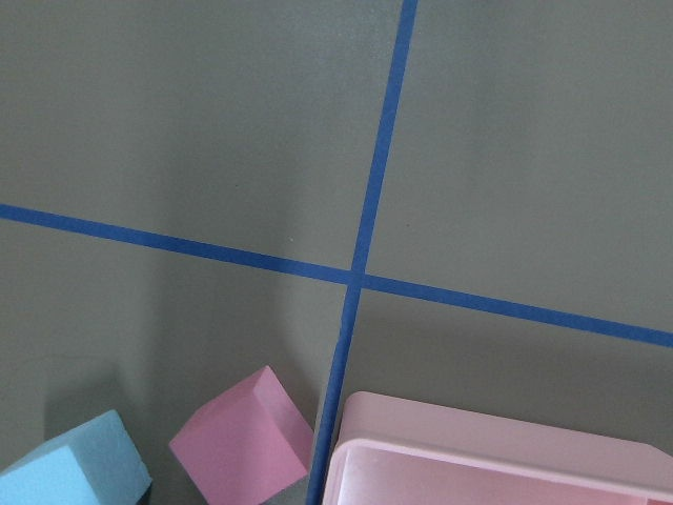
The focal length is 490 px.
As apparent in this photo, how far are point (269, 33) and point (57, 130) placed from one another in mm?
162

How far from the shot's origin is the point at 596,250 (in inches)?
13.18

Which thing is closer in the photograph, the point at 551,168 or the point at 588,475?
the point at 588,475

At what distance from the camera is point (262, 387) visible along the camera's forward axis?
1.000 ft

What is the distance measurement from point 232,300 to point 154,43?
7.26 inches

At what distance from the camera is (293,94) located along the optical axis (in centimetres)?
33.2

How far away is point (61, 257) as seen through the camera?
34.1 centimetres

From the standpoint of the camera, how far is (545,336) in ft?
1.11

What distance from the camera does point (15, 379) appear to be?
347 millimetres

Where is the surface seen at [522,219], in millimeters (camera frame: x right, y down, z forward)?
(128, -22, 334)

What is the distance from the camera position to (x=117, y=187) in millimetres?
338

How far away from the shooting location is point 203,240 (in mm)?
339

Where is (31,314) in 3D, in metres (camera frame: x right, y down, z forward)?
(-0.217, 0.045, 0.344)

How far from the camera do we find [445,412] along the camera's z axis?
32.5 centimetres

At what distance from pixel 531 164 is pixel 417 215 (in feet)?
0.28

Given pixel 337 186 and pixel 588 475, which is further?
pixel 337 186

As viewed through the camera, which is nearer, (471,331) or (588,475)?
(588,475)

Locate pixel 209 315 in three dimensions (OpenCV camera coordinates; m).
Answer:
(-0.089, 0.045, 0.342)

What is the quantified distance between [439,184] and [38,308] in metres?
0.29

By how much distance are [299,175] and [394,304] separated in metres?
0.11

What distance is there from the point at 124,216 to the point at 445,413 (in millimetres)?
258
